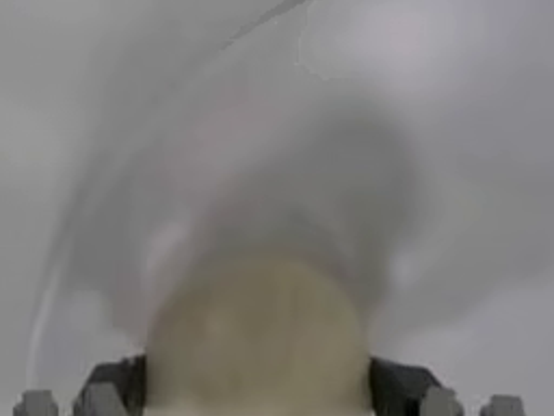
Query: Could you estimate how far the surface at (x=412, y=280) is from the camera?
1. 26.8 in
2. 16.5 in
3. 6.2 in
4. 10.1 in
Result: 4.
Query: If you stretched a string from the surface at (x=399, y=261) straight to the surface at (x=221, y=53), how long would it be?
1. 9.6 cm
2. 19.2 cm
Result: 1.
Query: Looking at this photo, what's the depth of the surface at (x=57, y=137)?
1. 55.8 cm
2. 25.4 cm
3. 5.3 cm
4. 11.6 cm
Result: 2.
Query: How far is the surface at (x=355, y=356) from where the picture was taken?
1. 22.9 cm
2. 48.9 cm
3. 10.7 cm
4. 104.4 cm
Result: 1.
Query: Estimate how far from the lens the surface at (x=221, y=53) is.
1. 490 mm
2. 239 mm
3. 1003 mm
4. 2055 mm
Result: 2.
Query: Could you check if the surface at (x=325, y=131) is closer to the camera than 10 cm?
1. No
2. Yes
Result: 1.
